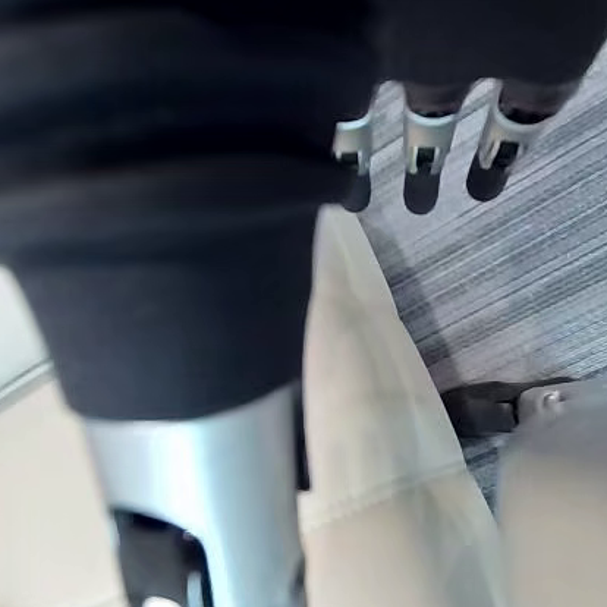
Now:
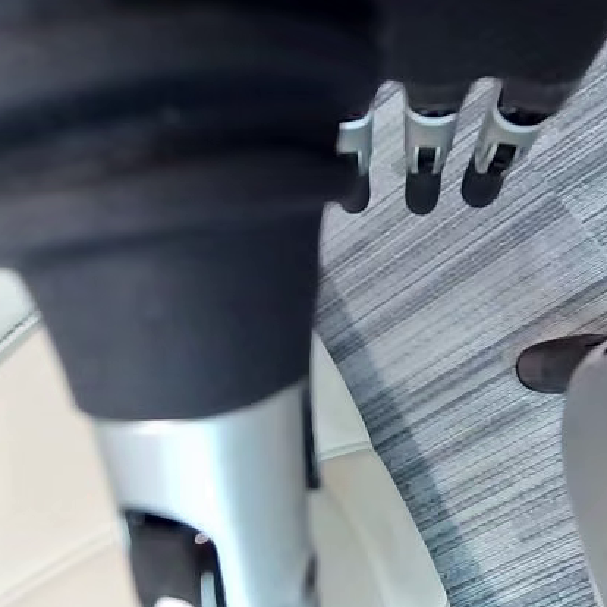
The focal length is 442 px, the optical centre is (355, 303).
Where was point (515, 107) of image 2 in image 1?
on the gripper
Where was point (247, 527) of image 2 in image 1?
on the gripper
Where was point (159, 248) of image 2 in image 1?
on the gripper
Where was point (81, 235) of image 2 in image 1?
on the gripper
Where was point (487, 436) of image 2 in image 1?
hidden
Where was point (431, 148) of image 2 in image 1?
on the gripper
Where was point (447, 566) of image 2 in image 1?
hidden
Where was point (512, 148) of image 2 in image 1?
on the gripper
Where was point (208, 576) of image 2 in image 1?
on the gripper
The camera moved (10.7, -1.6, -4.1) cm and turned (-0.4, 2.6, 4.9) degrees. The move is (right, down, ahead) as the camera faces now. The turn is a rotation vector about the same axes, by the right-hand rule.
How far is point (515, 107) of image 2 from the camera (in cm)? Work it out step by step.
Same point in image 1: it moves with the camera, so can't triangulate
Depth by eye: about 12.1 cm
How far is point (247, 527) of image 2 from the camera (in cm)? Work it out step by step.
Same point in image 1: it moves with the camera, so can't triangulate
Depth by eye: about 5.9 cm
